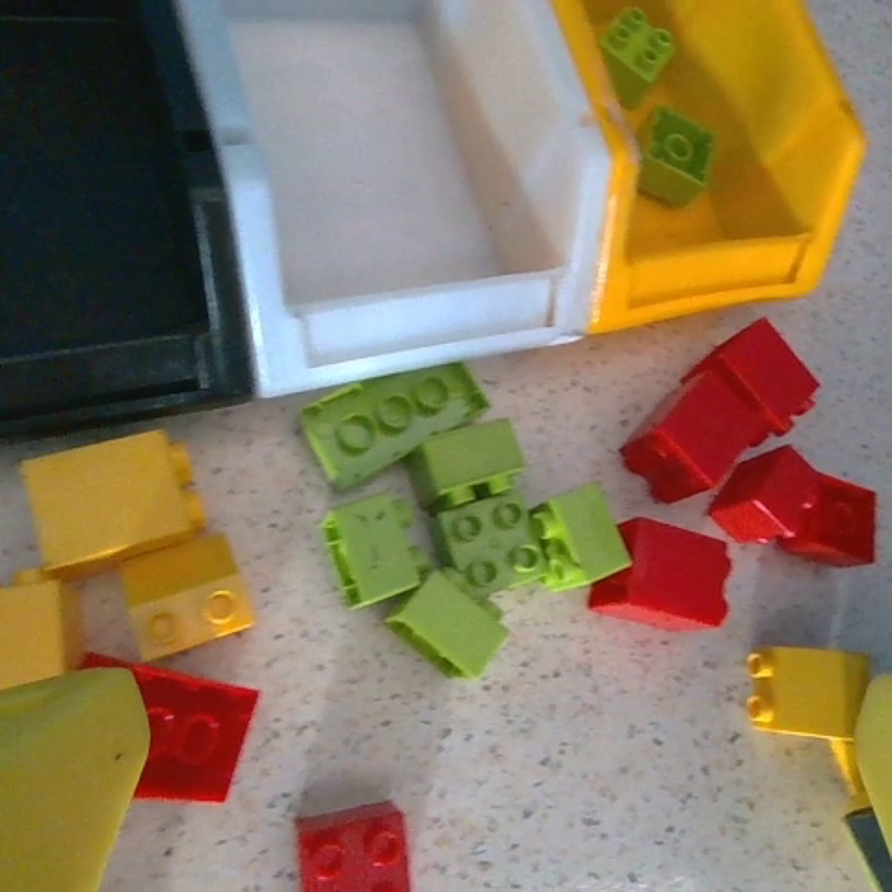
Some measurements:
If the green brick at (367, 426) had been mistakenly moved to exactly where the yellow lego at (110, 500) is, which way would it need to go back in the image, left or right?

Right

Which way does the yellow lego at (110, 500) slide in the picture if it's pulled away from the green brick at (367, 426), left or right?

Left

